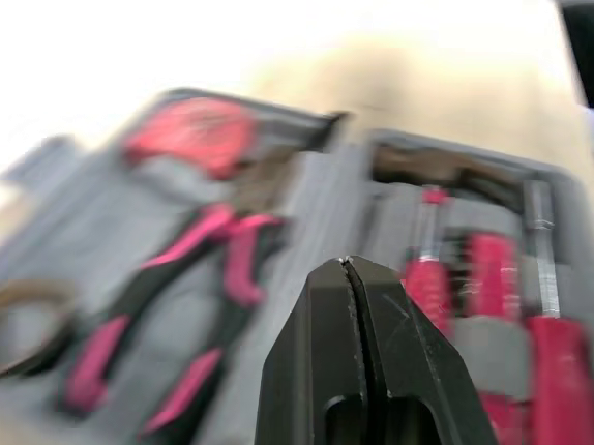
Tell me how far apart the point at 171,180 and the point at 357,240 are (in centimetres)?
10.0

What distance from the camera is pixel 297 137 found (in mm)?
238

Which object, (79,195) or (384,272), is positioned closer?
(384,272)

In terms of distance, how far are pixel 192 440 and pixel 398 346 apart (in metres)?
0.094

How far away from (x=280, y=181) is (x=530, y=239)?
12.6cm

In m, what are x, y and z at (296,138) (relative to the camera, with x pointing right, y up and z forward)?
(0.000, 0.049, 0.238)

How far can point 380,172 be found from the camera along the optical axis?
0.716 feet

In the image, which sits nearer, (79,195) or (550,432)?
(550,432)

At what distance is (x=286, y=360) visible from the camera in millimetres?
63

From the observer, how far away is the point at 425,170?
21.4 centimetres

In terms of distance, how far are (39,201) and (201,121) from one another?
0.301 feet

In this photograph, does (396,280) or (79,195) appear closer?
(396,280)

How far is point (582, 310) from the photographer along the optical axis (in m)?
0.163

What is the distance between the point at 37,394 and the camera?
0.447 feet

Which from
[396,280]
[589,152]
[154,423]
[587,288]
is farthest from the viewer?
[589,152]

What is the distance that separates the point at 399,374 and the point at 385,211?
0.148 m

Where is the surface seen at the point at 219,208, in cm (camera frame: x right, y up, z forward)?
(-3.6, 0.7, 19.4)

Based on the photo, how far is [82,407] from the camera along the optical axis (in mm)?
132

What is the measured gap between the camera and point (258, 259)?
6.80 inches

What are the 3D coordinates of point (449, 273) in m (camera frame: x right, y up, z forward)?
(0.066, -0.022, 0.173)

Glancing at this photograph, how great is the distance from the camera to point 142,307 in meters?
0.157

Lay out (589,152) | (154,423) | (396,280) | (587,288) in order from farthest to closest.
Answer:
1. (589,152)
2. (587,288)
3. (154,423)
4. (396,280)

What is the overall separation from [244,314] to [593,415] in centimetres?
12.9
